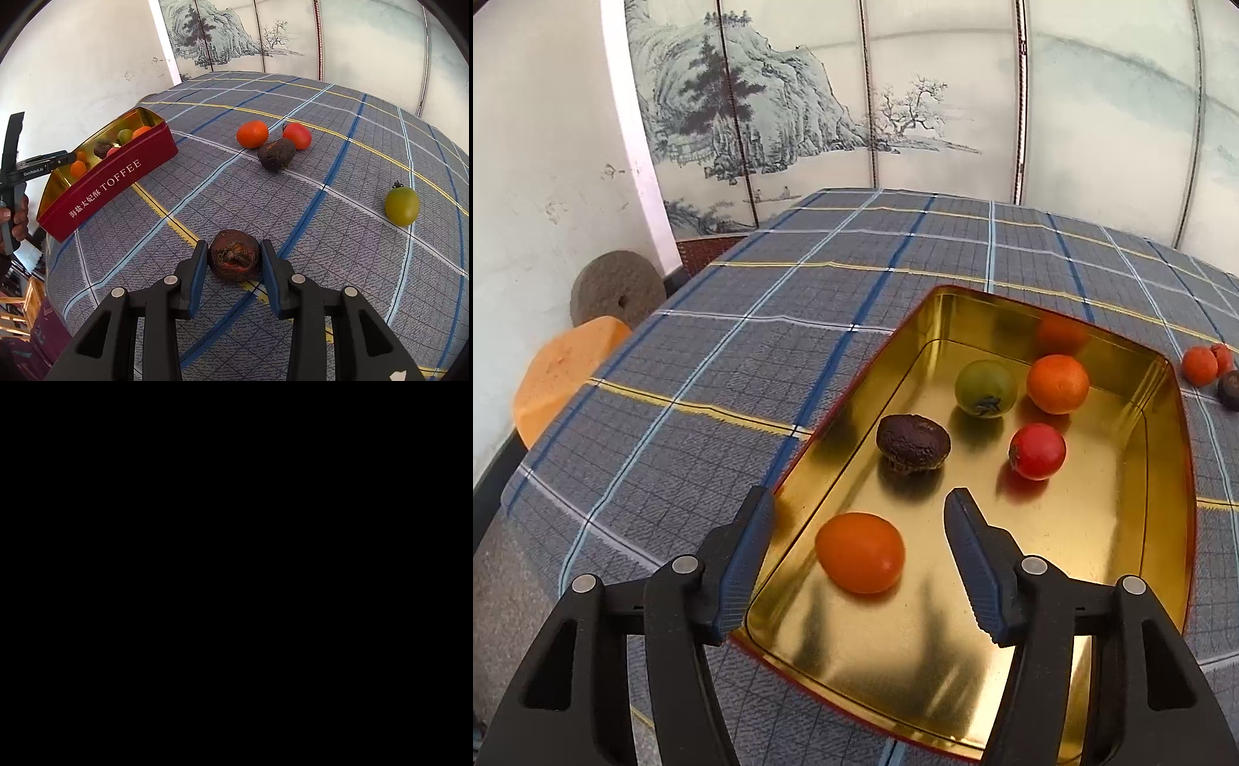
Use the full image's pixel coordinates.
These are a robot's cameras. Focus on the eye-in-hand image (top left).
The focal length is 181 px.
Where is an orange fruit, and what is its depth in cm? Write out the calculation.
Location: (252, 134)
Endpoints: (237, 142), (267, 127)
Size in the image = √((267 − 237)² + (142 − 127)²) = 34 px
Physical size ≈ 3.8 cm
Distance = focal length × physical size / size in the image = 181 × 3.8 / 34 = 20.2 cm
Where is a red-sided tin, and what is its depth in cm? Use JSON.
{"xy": [117, 182], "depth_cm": 19.0}
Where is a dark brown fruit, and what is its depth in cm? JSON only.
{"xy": [235, 255], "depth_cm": 10.7}
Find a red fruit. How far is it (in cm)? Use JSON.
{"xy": [297, 135], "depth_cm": 18.0}
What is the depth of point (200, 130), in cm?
26.4
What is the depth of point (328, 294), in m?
0.067
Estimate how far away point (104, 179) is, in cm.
17.5
